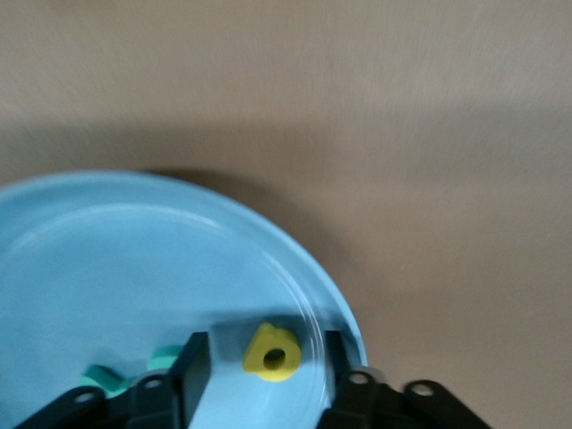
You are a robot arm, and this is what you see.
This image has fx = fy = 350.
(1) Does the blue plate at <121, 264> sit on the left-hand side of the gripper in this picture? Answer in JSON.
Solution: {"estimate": true}
